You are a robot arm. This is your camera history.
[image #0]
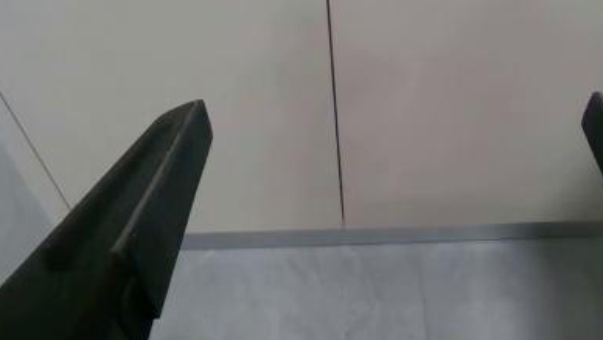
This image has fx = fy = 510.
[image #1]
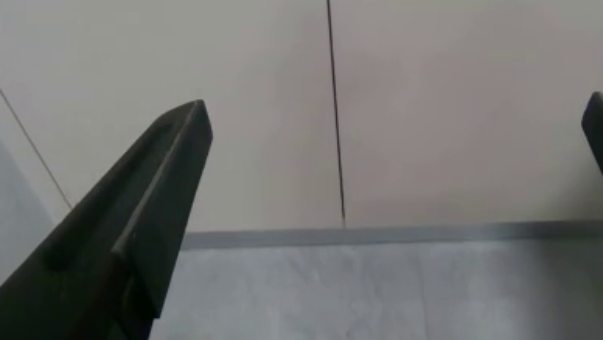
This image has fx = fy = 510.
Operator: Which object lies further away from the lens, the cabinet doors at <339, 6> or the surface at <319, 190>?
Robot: surface at <319, 190>
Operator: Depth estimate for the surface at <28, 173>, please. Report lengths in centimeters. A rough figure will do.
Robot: 75
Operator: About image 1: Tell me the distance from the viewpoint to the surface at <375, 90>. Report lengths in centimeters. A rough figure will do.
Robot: 62
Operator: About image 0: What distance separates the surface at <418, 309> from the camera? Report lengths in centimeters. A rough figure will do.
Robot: 82
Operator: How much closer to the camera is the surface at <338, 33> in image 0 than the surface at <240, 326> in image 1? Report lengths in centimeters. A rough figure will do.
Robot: 28
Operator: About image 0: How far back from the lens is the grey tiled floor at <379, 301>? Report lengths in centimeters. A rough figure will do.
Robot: 84
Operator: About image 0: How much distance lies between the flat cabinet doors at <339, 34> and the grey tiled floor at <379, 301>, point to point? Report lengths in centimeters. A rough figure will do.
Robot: 47
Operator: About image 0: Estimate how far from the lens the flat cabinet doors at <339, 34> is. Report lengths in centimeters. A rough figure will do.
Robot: 57
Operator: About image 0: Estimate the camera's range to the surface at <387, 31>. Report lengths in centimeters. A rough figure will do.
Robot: 56
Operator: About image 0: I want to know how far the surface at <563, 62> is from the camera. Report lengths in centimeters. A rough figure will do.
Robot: 57
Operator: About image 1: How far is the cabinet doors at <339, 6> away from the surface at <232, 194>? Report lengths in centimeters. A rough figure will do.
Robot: 34
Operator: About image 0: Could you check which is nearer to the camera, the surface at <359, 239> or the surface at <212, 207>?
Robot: surface at <212, 207>
